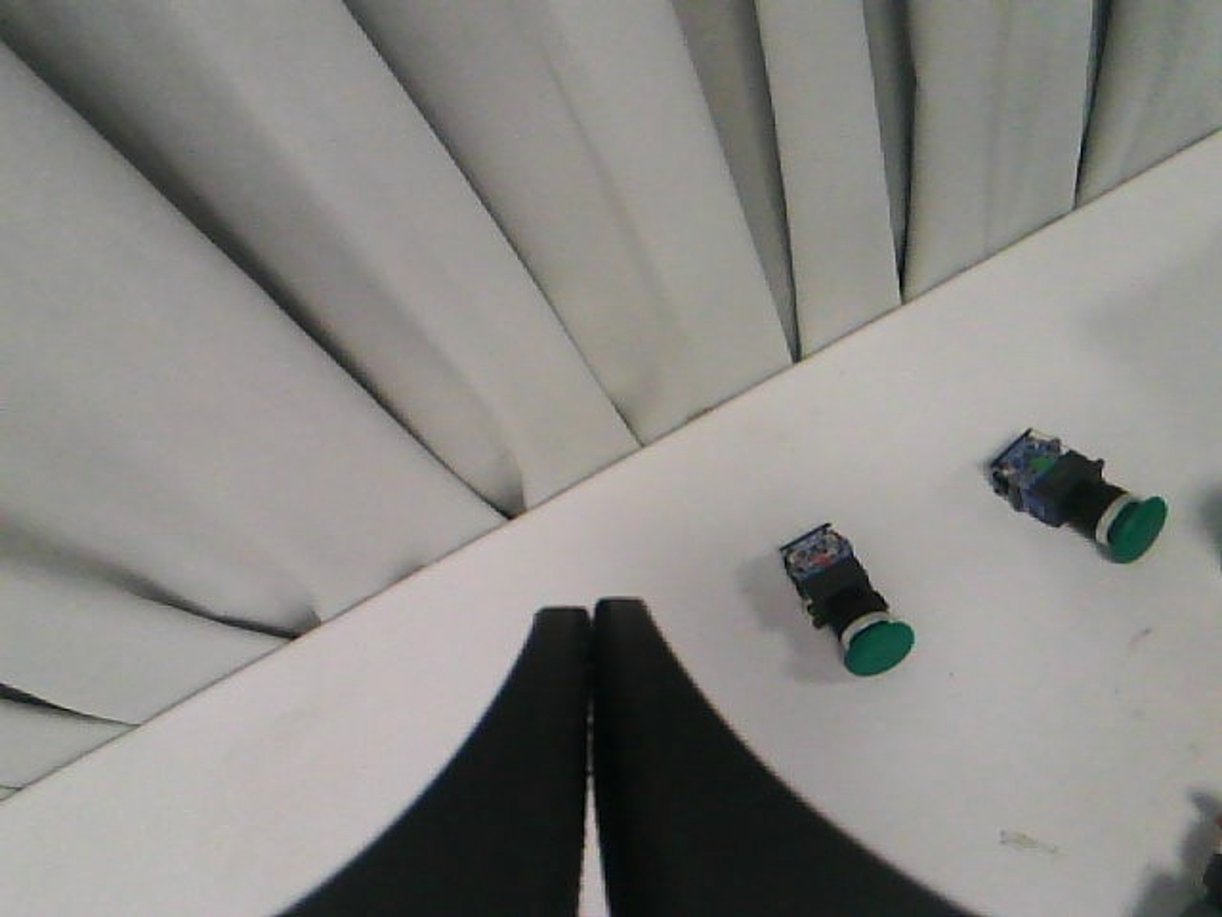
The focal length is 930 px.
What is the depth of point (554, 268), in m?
0.482
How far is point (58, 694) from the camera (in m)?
0.543
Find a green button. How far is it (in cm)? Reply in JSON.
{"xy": [881, 648], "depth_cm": 45.8}
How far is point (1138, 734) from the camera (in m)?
0.425
